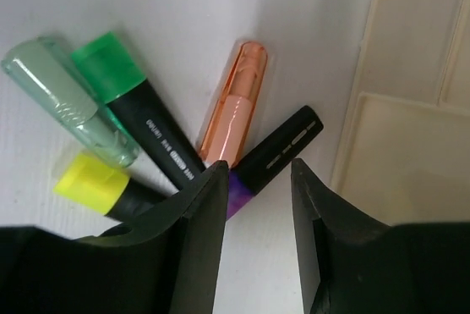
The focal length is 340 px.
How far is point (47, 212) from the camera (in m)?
0.20
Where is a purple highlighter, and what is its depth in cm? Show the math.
Pixel: (263, 163)
Edge pixels: (254, 148), (278, 173)
Size in the image = √((278 - 254)² + (173 - 148)²) = 35 px
Actual size ≈ 2.5 cm
Distance = focal length · actual size / size in the image = 340 · 2.5 / 35 = 24.3 cm
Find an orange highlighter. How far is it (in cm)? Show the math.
Pixel: (225, 135)
Edge pixels: (219, 98), (253, 109)
Size in the image = √((253 - 219)² + (109 - 98)²) = 36 px
Actual size ≈ 2.4 cm
Distance = focal length · actual size / size in the image = 340 · 2.4 / 36 = 22.7 cm
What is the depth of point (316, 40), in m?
0.24
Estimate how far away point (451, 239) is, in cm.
3.3
